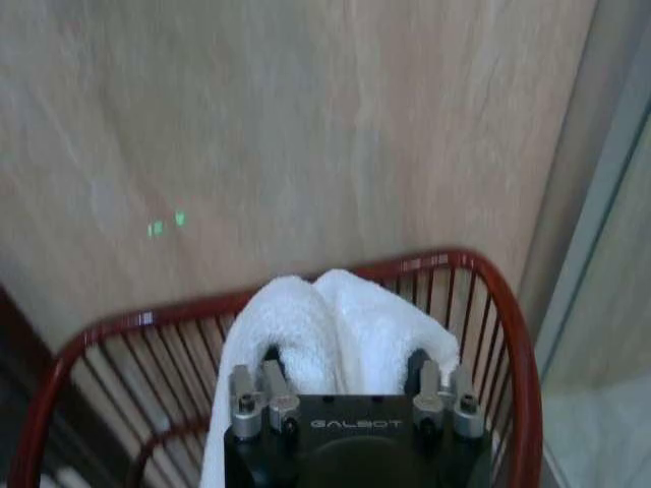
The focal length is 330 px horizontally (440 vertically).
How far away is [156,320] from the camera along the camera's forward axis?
0.948ft

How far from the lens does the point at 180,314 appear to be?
29.3 cm

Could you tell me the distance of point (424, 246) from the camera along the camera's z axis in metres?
0.30
